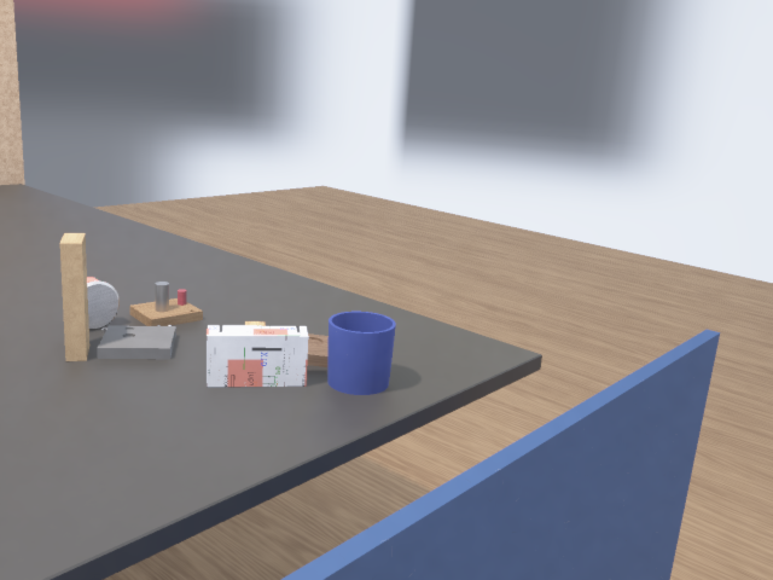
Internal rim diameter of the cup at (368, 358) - 9.0 cm
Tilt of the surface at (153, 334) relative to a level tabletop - 0°
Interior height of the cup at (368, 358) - 9.2 cm
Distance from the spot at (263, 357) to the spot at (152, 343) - 21.1 cm
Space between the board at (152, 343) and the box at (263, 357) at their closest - 8.9 cm
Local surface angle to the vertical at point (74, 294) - 0°
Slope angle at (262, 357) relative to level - 90°
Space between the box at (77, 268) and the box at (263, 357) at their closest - 18.9 cm
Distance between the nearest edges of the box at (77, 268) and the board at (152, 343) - 1.5 cm
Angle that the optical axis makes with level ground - 16°
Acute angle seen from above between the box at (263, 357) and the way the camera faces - 79°
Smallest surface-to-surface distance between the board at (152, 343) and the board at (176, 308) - 3.7 cm
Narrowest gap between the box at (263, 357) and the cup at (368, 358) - 3.1 cm
